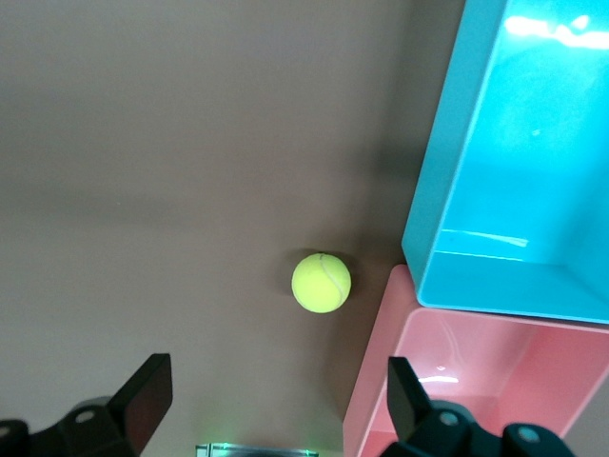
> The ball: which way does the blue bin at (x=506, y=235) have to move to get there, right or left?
Left
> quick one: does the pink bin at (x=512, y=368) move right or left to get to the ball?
Left
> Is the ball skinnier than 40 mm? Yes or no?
No
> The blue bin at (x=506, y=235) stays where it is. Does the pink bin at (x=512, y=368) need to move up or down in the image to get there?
Up
